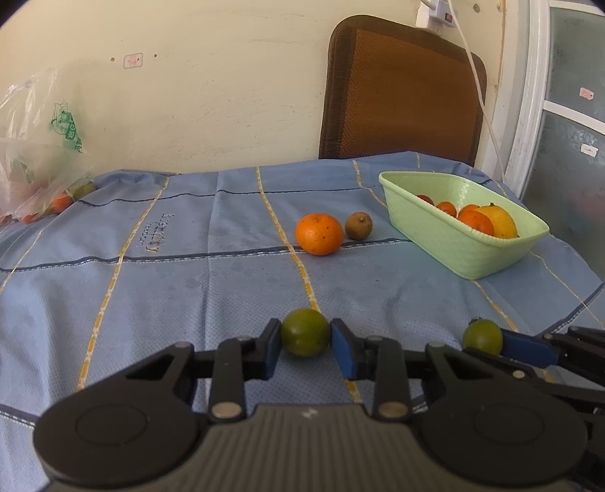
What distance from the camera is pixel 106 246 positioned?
0.226 metres

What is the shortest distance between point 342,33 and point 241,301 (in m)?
0.420

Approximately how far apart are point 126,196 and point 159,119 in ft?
0.455

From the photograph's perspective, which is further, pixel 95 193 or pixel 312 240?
pixel 95 193

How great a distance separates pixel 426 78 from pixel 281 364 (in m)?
0.525

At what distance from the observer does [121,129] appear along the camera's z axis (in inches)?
13.72

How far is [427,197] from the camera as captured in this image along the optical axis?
318mm

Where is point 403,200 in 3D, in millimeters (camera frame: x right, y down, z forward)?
(92, -59, 263)

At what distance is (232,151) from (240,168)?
3.4 centimetres

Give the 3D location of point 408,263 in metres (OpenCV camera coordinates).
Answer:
(0.089, 0.003, 0.244)

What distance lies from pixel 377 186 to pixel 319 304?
0.957 ft

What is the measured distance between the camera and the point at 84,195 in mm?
329

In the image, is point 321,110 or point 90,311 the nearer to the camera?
point 90,311

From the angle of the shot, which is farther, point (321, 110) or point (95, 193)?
point (321, 110)

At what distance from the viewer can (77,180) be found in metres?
0.319

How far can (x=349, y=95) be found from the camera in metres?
0.406

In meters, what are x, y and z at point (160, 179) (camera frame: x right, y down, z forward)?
(-0.243, -0.132, 0.399)

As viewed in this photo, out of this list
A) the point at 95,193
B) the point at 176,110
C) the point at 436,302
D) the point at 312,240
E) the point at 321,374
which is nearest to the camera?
the point at 321,374

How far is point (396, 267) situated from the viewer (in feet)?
0.781

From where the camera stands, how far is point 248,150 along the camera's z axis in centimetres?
44.1

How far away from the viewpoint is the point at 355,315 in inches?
7.28

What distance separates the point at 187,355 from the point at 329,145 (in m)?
0.442

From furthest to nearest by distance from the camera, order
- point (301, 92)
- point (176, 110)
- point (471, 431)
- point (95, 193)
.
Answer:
point (301, 92) > point (176, 110) > point (95, 193) > point (471, 431)
